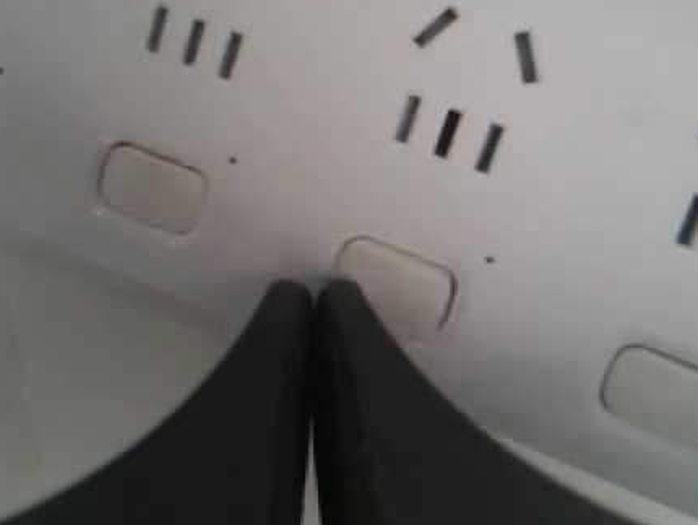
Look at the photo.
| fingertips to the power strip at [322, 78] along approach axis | 2.0cm |
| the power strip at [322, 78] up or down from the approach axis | up |
